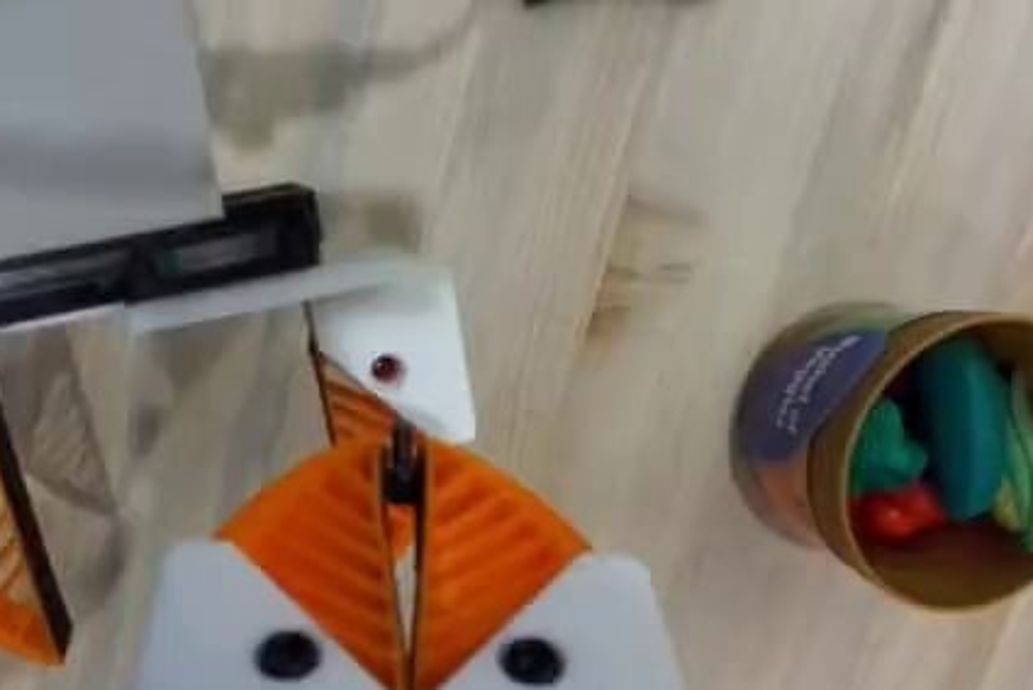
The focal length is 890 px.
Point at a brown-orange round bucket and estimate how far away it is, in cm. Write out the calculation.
Position in the image: (958, 569)
Edge pixels: (917, 602), (929, 315)
Size in pixels = sqrt((929 - 917)^2 + (602 - 315)^2) = 287 px
True size: about 13.7 cm
Distance from the camera = focal length * true size / size in pixels = 890 * 13.7 / 287 = 42.5 cm
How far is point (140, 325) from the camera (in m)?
0.221
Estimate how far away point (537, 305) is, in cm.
44.2
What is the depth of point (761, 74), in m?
0.437
